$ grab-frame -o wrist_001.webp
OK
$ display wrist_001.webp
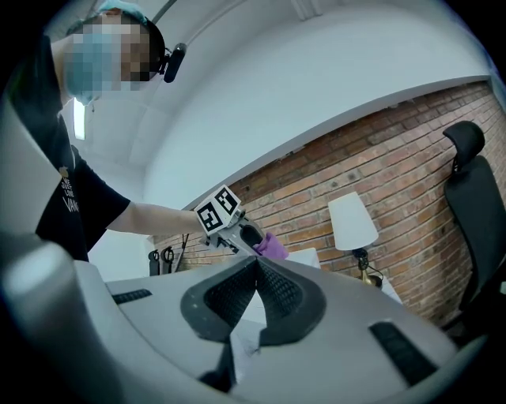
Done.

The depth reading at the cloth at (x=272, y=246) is 250 mm.
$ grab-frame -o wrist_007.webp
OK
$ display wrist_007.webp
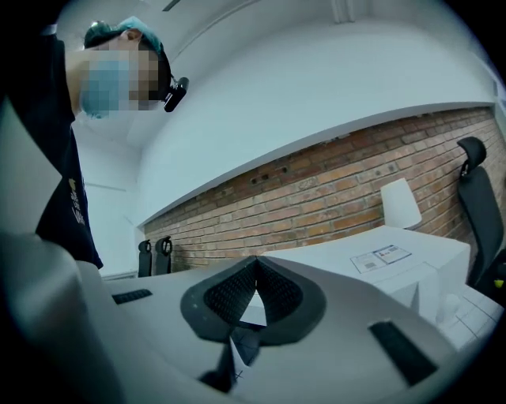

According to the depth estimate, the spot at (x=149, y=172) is 1387 mm from the camera.
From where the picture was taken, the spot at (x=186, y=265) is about 973 mm away.
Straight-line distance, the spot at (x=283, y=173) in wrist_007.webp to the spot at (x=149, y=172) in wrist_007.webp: 1882 mm.
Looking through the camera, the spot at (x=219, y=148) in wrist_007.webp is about 703 mm away.
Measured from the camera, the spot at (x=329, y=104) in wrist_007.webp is 419 mm away.
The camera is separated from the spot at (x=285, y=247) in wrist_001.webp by 578 mm.
